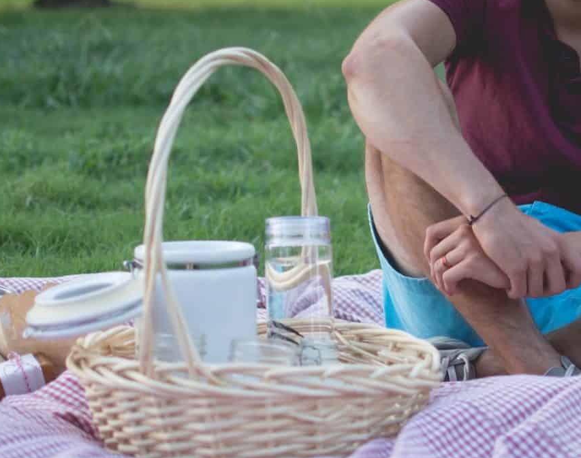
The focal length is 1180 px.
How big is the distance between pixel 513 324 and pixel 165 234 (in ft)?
6.51

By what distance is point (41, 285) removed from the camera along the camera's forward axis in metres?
3.22

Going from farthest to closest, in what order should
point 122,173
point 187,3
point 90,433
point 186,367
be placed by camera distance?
point 187,3, point 122,173, point 90,433, point 186,367

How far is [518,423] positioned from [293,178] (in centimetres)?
322

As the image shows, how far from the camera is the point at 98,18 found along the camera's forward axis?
10906 millimetres

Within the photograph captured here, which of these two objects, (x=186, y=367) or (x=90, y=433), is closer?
(x=186, y=367)

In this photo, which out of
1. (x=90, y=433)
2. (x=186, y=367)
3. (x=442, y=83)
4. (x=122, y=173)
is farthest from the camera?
(x=122, y=173)

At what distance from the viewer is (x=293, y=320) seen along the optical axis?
2318mm

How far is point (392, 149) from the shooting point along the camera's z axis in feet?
8.44

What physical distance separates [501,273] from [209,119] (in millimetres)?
4293

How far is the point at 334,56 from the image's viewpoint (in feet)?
27.7

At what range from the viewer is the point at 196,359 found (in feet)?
6.23

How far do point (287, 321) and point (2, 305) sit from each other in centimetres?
71

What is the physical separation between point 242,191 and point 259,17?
6.91m

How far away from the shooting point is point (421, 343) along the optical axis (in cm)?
226

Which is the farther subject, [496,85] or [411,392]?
[496,85]

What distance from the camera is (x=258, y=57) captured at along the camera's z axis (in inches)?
87.1

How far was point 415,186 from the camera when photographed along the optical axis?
8.65 ft

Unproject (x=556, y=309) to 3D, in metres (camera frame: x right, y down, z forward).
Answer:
(0.65, 0.20, 2.88)

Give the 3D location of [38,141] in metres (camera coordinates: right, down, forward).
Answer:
(-1.26, -0.44, 5.93)

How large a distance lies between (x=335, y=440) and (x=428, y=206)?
79 cm

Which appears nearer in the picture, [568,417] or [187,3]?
[568,417]

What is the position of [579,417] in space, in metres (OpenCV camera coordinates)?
(0.53, 0.35, 2.17)
